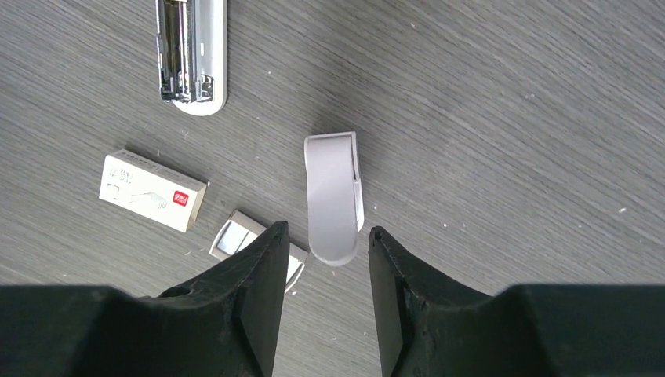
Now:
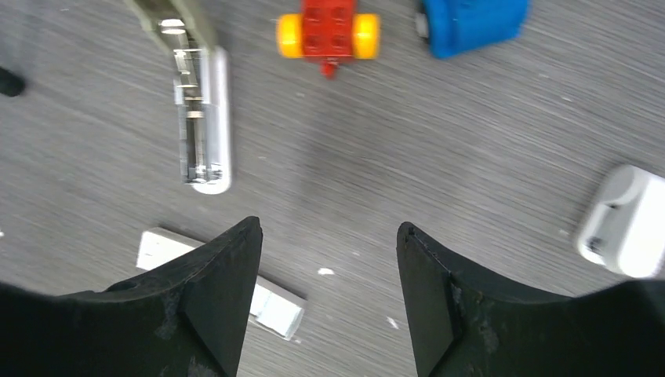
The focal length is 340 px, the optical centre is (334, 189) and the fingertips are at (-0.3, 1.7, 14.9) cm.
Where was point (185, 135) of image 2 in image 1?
[162, 27]
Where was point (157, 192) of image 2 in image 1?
[121, 102]
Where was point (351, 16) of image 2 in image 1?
out of view
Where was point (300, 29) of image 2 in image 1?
out of view
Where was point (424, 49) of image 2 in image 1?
out of view
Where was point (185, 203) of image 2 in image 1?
[161, 123]
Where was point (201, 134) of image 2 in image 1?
[186, 29]
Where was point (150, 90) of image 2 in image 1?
out of view
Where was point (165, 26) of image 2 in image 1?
out of view
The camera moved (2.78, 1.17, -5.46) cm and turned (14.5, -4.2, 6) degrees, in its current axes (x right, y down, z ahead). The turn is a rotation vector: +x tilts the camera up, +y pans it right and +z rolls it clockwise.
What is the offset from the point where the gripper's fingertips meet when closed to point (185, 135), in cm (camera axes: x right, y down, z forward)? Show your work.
Match in image 1: (162, 27)
Lens distortion: small
With the camera's turn undone = (162, 27) rotated by (-14.5, 4.2, -6) degrees = (194, 142)
Disparity in x = 194 − 185 = 9 px, too small to triangulate
Depth ≈ 22.7 cm
Right of the camera = (x − centre x) × depth / focal length = (185 − 334) × 22.7 / 340 = -9.9 cm
Down from the camera = (y − centre y) × depth / focal length = (135 − 189) × 22.7 / 340 = -3.6 cm
From the fingertips = (right, down, depth) − fingertips = (-9.9, -3.6, 22.7) − (-0.3, 1.7, 14.9) = (-9.6, -5.3, 7.8) cm
Would the fingertips close on that exact spot? no
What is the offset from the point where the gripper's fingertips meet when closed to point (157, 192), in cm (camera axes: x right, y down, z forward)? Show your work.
Match in image 1: (121, 102)
Lens distortion: small
With the camera's turn undone = (121, 102) rotated by (-14.5, 4.2, -6) degrees = (156, 211)
Disparity in y = 211 − 192 = 19 px
Pixels from centre = 211 − 189 = 22 px
Depth = (focal length × move down − pixels from centre × move ahead) / disparity = (340 × 1.17 − 22 × (-5.46)) / 19 = (397.8 − (-120.12)) / 19 = 517.92 / 19 = 27.3 cm
Right of the camera = (x − centre x) × depth / focal length = (157 − 334) × 27.3 / 340 = -14.2 cm
Down from the camera = (y − centre y) × depth / focal length = (192 − 189) × 27.3 / 340 = 0.2 cm
From the fingertips = (right, down, depth) − fingertips = (-14.2, 0.2, 27.3) − (-0.3, 1.7, 14.9) = (-13.9, -1.5, 12.4) cm
Would the fingertips close on that exact spot? no
